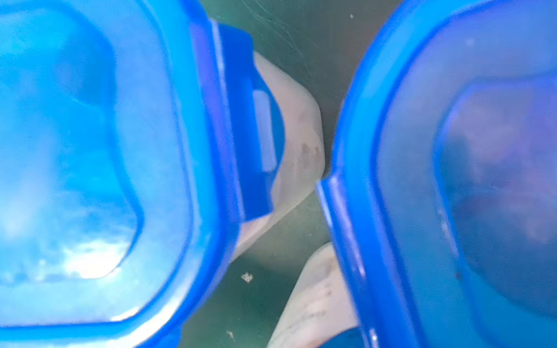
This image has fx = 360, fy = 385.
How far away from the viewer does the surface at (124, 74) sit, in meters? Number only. 0.070
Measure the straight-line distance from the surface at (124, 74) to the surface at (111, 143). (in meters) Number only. 0.011
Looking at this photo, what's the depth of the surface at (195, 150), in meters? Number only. 0.067
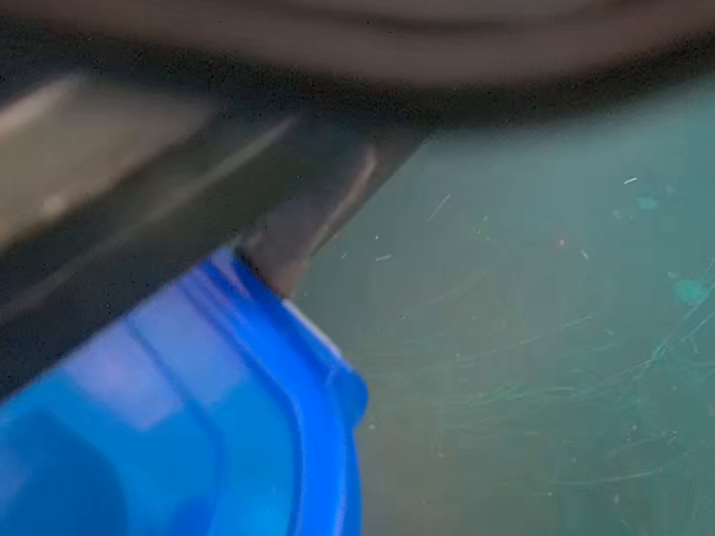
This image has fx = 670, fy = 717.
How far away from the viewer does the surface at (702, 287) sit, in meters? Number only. 0.249
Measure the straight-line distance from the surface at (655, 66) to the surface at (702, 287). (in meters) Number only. 0.239
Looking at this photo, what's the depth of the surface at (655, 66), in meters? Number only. 0.040
